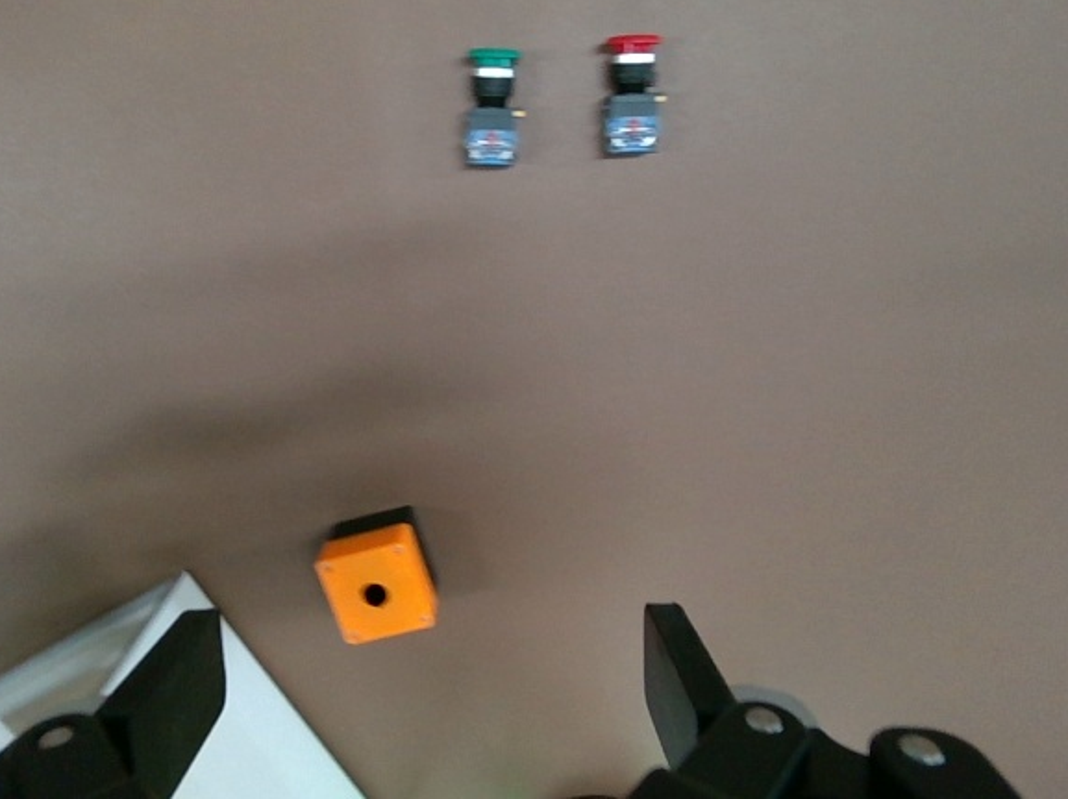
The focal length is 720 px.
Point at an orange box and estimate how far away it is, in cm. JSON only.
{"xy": [372, 563], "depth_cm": 55.6}
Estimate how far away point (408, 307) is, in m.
0.564
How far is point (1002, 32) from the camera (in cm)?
49.7
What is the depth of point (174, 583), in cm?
62.0
